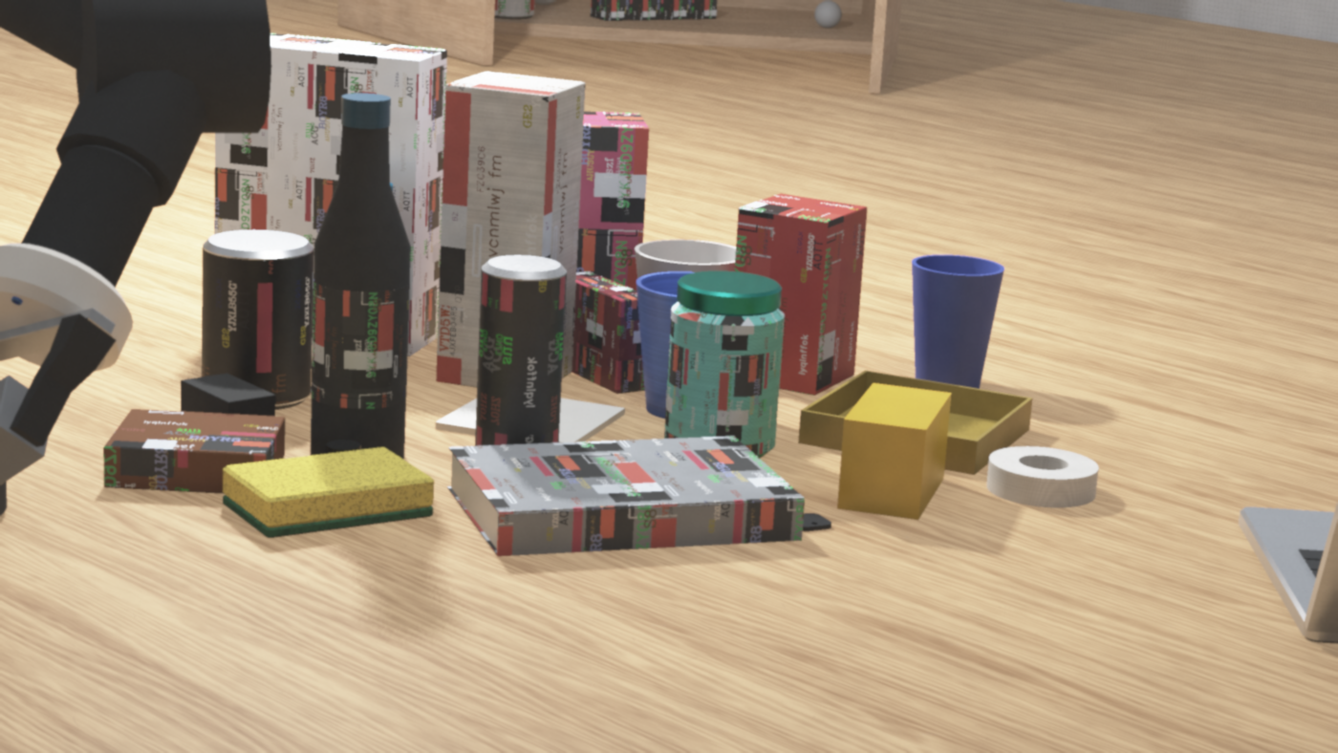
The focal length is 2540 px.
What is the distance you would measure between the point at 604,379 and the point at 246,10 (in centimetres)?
66.0

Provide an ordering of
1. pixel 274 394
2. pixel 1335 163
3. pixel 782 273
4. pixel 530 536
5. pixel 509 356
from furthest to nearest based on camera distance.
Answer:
pixel 1335 163, pixel 782 273, pixel 274 394, pixel 509 356, pixel 530 536

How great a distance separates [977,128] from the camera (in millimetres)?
3008

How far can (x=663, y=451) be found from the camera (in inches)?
62.17

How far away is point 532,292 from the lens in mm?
1559

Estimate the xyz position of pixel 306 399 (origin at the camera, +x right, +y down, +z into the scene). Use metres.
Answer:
(-0.249, 0.016, 1.740)

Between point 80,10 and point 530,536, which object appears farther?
point 530,536

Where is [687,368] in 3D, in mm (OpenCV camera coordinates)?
(12, -5, 1639)

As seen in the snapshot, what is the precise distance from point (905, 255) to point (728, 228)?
176 millimetres

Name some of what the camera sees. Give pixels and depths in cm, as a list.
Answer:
- book (622,495): 148.9 cm
- can (259,311): 168.6 cm

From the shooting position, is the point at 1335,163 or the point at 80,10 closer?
the point at 80,10

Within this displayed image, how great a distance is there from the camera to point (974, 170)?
2.737 m

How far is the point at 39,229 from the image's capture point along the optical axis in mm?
1138

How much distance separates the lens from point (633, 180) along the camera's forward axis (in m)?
1.893

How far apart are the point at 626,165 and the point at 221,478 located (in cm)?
48.2

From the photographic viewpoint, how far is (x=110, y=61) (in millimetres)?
1165

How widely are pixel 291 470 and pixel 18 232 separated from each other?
78.0 centimetres

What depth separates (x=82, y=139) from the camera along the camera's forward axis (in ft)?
3.808
